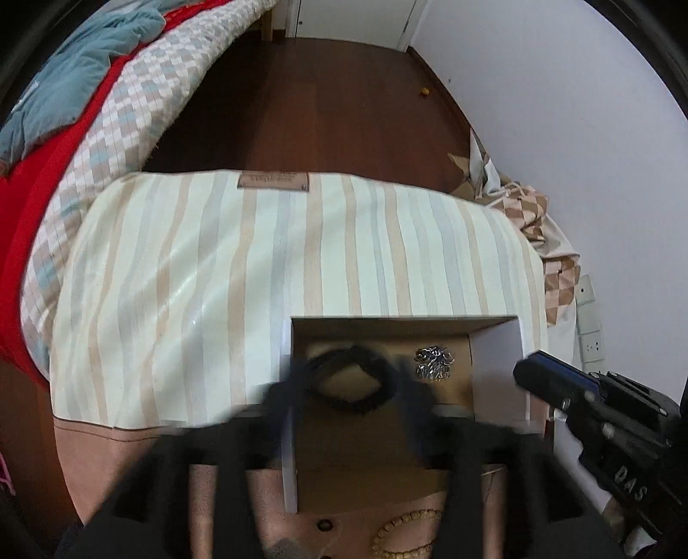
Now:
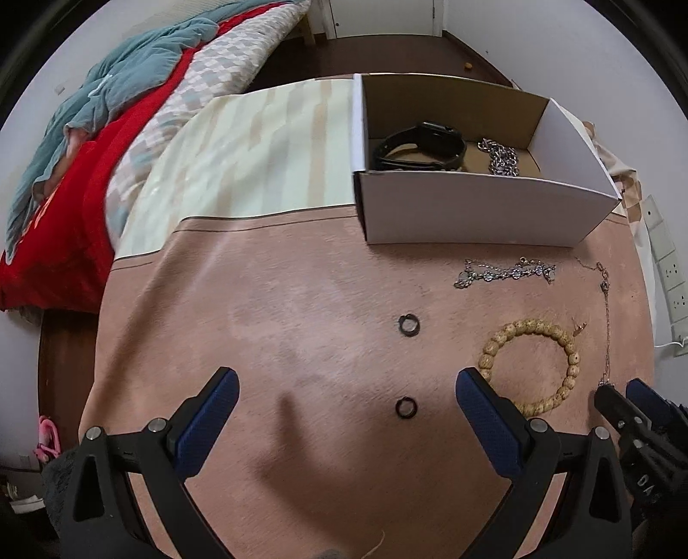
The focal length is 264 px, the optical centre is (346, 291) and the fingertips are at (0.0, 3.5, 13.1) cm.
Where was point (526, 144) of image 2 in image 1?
[468, 331]
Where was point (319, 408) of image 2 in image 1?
out of view
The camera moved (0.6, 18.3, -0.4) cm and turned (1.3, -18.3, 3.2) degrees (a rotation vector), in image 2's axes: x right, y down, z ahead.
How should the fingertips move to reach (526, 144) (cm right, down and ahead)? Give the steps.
Match in image 1: (468, 331)
Lens distortion: too large to triangulate
Depth by eye ≈ 18.7 cm
Right of the camera ≈ 18.0 cm
Down from the camera ≈ -14.7 cm
Offset = (right, down, depth) - fingertips = (18.0, -14.7, 18.7) - (0.0, 3.5, 13.1) = (18.0, -18.2, 5.6) cm
Would the fingertips close on that exact spot? no
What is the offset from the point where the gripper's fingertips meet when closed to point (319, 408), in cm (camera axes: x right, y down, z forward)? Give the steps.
Match in image 1: out of view, so can't triangulate
Depth by eye ≈ 14.6 cm
Right of the camera ≈ -1.6 cm
Down from the camera ≈ 7.0 cm
Offset = (right, down, depth) - fingertips = (-1.6, 7.0, 14.6) - (0.0, 3.5, 13.1) = (-1.6, 3.5, 1.5) cm
Would the fingertips close on that exact spot? no
